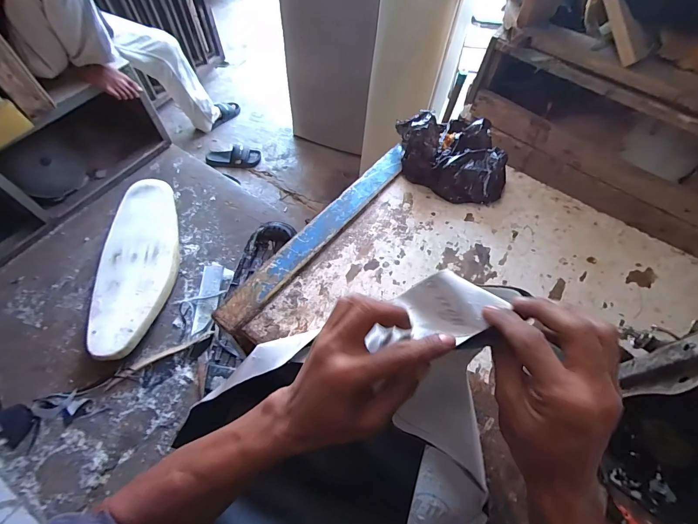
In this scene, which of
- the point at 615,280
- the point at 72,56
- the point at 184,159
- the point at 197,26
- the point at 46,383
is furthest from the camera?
the point at 197,26

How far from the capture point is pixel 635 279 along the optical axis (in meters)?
0.571

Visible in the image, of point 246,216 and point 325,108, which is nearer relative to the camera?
point 246,216

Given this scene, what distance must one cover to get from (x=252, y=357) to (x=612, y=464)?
48.5 cm

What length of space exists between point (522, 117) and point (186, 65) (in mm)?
1578

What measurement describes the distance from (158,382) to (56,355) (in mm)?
338

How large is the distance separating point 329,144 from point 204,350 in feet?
3.828

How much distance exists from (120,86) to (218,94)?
0.927m

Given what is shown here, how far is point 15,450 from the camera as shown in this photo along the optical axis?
0.972 meters

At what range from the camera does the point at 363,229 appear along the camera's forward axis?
608 millimetres

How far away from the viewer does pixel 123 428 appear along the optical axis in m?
1.027

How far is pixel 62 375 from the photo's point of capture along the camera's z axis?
1.059 m

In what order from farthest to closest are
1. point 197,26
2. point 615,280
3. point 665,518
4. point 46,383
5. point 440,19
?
point 197,26 > point 46,383 > point 440,19 > point 615,280 > point 665,518

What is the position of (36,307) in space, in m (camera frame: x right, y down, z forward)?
(-1.063, 0.155, 1.175)

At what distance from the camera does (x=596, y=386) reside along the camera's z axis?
0.231m

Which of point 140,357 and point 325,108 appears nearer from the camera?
point 140,357

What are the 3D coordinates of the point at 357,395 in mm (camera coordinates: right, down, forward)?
(7, 105, 273)

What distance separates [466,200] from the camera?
637 millimetres

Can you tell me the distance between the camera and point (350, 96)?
156.2cm

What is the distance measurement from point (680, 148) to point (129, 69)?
1738mm

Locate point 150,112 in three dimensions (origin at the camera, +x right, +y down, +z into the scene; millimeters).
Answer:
(-863, -649, 1502)

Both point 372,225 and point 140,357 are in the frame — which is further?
point 140,357

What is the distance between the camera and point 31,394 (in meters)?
1.066
